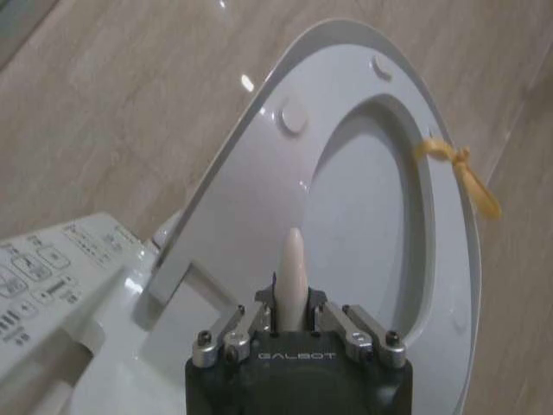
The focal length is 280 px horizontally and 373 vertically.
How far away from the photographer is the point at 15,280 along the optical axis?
0.19 meters

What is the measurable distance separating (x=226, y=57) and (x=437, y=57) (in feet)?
2.11

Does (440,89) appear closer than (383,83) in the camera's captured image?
No

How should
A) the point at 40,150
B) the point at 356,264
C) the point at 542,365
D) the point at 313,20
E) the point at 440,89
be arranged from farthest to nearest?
the point at 440,89, the point at 313,20, the point at 542,365, the point at 40,150, the point at 356,264

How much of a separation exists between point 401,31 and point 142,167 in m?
0.74

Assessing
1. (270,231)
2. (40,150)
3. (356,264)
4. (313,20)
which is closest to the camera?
(270,231)

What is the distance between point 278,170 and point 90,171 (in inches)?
16.56

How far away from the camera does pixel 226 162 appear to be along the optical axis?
0.28 metres

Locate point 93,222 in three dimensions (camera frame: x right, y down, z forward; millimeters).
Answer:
(-220, 11, 334)

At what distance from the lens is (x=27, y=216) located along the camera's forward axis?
1.594 ft

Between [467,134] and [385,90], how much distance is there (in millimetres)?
616

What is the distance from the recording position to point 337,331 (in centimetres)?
13.4

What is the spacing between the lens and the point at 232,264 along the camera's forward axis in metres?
0.28

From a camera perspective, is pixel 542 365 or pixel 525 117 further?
pixel 525 117

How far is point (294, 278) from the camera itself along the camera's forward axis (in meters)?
0.17

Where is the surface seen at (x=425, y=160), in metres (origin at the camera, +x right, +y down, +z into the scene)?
(0.238, -0.060, 0.446)

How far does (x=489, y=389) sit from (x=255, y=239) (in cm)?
64.8

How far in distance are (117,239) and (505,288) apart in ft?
2.79

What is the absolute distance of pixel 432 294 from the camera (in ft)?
1.20

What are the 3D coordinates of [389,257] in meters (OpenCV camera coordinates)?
(0.173, 0.054, 0.431)

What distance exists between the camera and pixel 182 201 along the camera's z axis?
0.59m

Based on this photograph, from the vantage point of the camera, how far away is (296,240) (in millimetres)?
177

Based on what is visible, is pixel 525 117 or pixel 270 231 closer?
pixel 270 231
